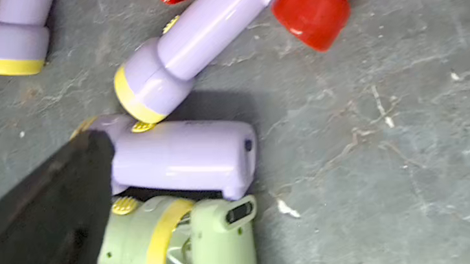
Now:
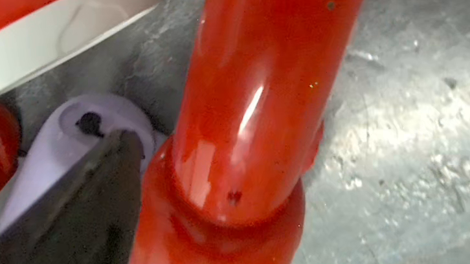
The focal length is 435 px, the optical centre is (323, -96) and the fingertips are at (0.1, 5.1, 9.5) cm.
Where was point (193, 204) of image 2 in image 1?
out of view
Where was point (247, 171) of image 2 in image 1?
out of view
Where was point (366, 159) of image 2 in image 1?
[375, 17]
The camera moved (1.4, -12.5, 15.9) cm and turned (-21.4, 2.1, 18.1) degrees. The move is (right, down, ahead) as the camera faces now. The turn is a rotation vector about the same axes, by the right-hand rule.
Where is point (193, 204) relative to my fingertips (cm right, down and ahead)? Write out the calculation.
In image 1: out of view, so can't triangulate
Depth ≈ 10.5 cm
Right of the camera ≈ -3.1 cm
Down from the camera ≈ 6.8 cm
Offset = (right, down, depth) - fingertips = (-3.1, 6.8, 10.5) - (0.1, 5.1, 9.5) = (-3.2, 1.7, 1.0) cm
Between the fingers? no
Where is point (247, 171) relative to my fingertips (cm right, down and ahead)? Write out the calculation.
In image 1: out of view, so can't triangulate
Depth ≈ 10.1 cm
Right of the camera ≈ -1.8 cm
Down from the camera ≈ 5.8 cm
Offset = (right, down, depth) - fingertips = (-1.8, 5.8, 10.1) - (0.1, 5.1, 9.5) = (-1.9, 0.7, 0.6) cm
Between the fingers? yes
